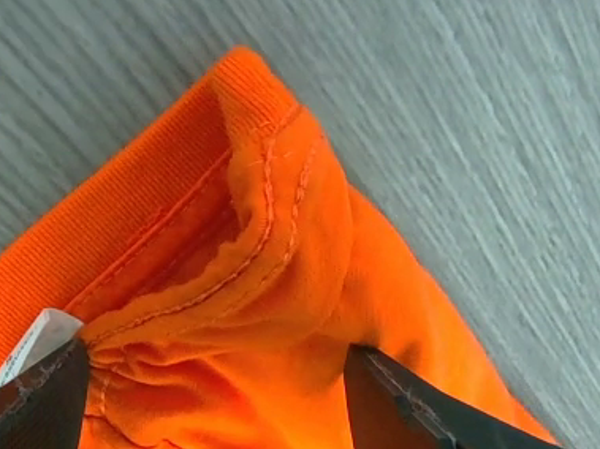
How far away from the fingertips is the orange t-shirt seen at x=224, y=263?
It measures 28 mm.
